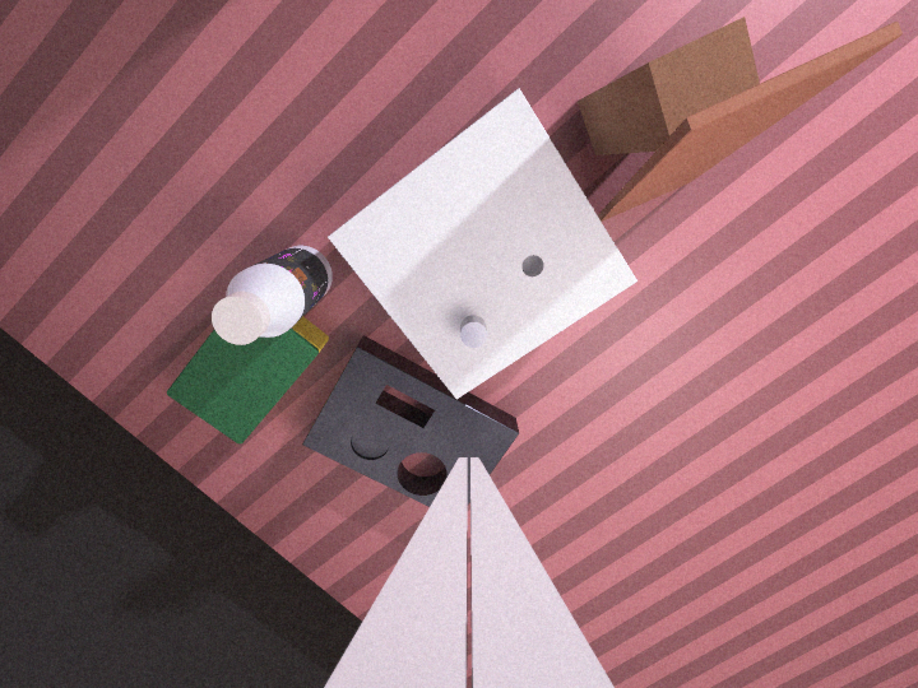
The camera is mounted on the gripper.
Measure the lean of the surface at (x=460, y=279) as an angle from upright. 90 degrees.
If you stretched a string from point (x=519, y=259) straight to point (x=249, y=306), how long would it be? 0.179 m.
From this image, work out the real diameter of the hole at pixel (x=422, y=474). 0.045 m.
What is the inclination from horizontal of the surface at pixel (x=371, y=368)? 0 degrees.
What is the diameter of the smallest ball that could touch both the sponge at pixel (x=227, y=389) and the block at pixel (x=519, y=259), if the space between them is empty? 0.075 m.
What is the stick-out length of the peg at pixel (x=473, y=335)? 0.017 m.
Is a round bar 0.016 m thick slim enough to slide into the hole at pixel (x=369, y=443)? Yep.
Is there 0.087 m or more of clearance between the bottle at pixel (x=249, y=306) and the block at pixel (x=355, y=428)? Nope.
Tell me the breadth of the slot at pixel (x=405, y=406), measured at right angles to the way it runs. 0.021 m.
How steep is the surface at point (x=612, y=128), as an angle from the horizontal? 90 degrees.
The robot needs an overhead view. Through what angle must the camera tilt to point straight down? 19 degrees.
